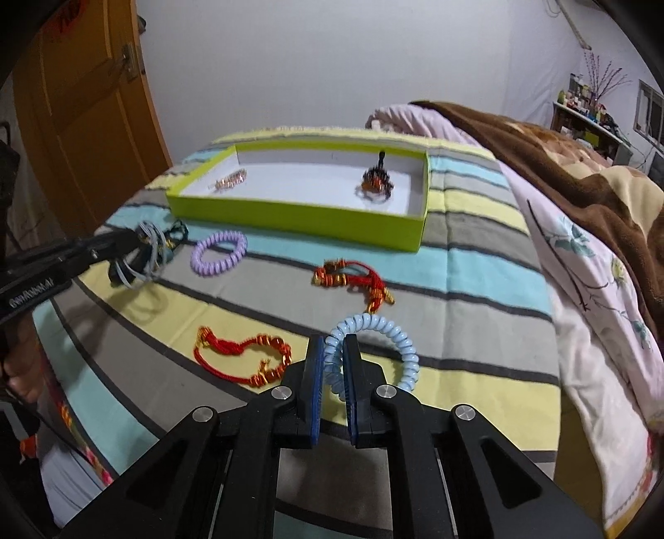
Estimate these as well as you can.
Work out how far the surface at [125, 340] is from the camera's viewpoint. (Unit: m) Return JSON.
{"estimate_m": 0.154}
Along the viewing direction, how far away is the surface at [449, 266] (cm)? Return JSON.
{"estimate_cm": 18.3}
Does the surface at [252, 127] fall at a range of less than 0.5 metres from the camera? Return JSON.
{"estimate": false}
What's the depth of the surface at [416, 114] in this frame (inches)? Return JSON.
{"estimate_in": 21.1}
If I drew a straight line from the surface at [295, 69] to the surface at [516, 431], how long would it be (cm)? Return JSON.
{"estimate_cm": 142.6}
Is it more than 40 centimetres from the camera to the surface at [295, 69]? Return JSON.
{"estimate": true}
